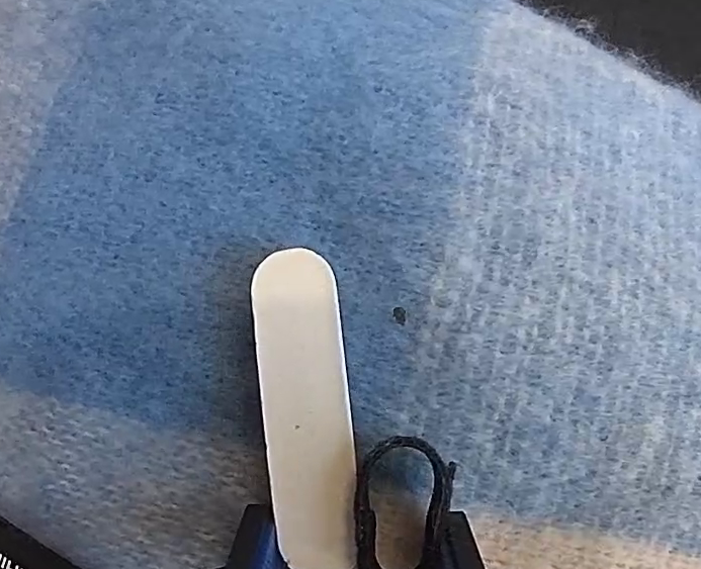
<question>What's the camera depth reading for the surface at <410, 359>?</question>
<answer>Looks like 6.2 inches.</answer>
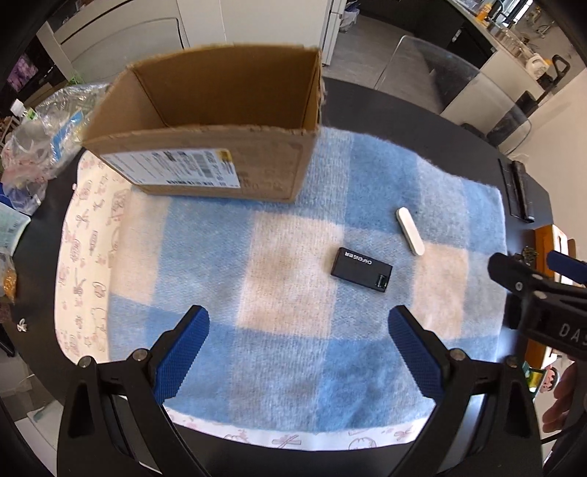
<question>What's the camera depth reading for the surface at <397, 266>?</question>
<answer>Looks like 9.5 inches.</answer>
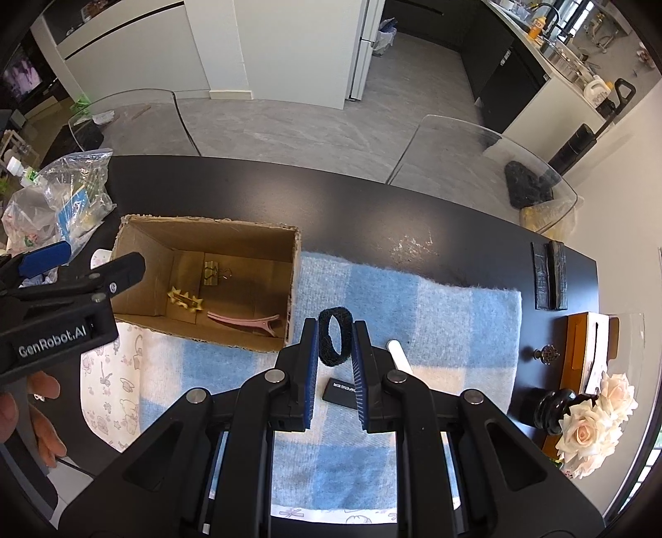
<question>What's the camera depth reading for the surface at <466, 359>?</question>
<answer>Looks like 12.8 inches.</answer>
